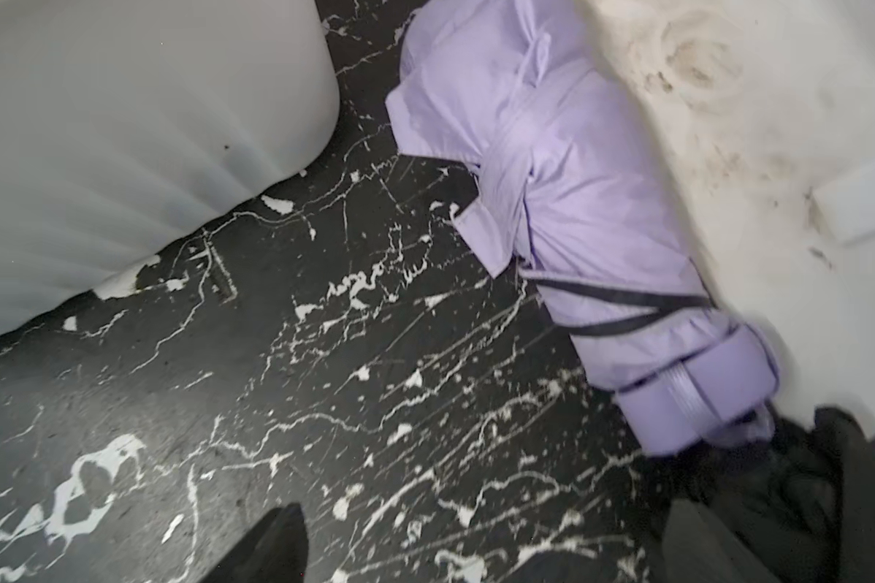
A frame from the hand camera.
Input: Figure out the distance from the fingertips to the lilac umbrella at pixel (x=502, y=100). Tell me briefly.
Output: That's about 5 inches.
Input: Figure out the distance from the fingertips to the white storage box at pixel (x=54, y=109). Tell me briefly.
Output: That's about 5 inches.
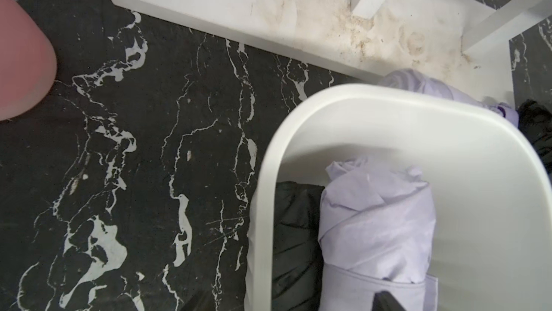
Input: Figure out the distance from the fingertips to the pink bottle. Tell me briefly.
Output: That's about 8 inches.
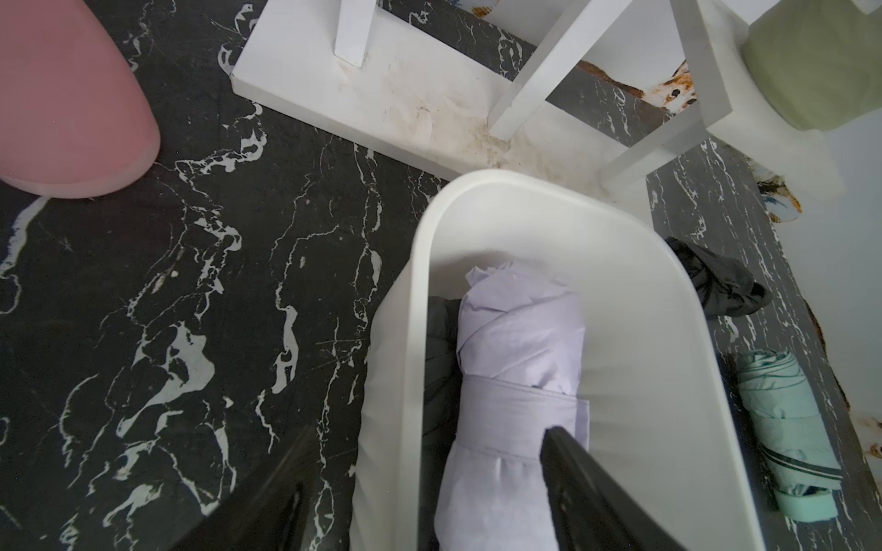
Input: Figure out the distance from the fingertips to the pink bottle. Tell me briefly.
Output: That's about 8 inches.
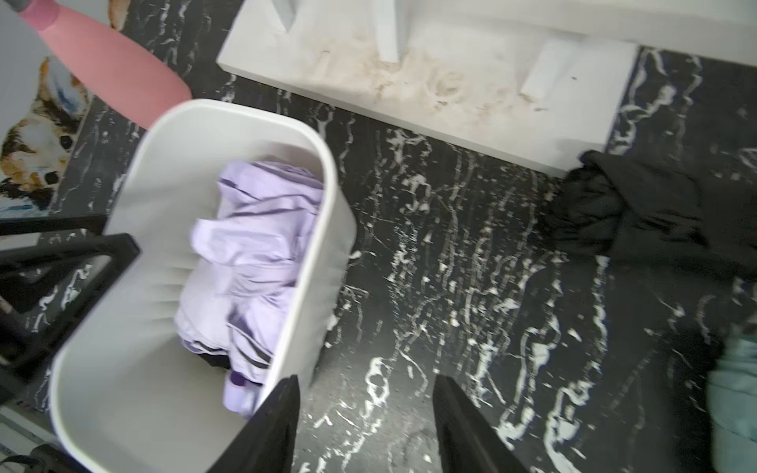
Input: Figure out the distance from the fingertips to the white storage box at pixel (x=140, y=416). Tell me briefly.
Output: That's about 9 inches.
